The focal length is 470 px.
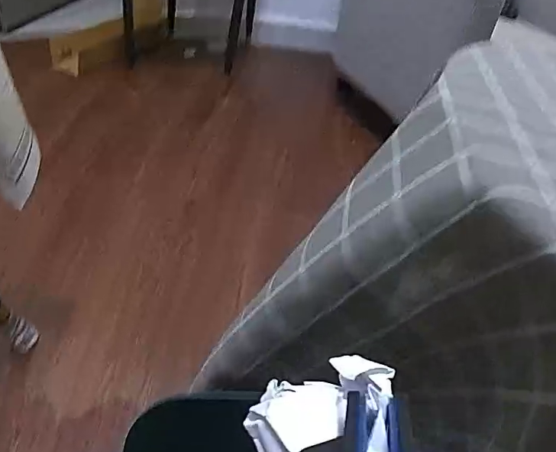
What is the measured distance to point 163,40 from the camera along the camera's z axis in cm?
165.3

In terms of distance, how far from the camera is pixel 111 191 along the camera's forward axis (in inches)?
39.03

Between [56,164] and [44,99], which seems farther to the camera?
[44,99]

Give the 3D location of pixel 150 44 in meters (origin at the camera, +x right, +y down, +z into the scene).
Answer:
(-0.490, -0.667, 1.604)

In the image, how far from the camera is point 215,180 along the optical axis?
1.04 metres

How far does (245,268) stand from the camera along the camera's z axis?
85.1 cm

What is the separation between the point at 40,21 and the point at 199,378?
7.317 feet

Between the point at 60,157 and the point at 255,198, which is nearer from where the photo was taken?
the point at 255,198

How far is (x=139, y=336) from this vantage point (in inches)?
28.53

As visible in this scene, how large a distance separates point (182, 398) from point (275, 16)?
5.183 ft

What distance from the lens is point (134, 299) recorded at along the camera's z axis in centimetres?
77.9

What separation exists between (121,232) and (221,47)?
3.254ft

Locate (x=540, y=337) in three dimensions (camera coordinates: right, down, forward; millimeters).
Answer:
(113, 47, 176)

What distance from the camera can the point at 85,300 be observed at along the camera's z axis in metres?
0.77

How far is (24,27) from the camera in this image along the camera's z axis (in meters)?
1.90

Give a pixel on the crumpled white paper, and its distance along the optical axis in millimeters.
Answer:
(295, 422), 121 millimeters

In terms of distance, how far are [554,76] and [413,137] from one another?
0.619 feet

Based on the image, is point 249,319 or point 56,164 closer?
point 249,319

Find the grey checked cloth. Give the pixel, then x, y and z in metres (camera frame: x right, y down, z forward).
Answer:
(532, 256), at (0.103, 0.011, 0.171)
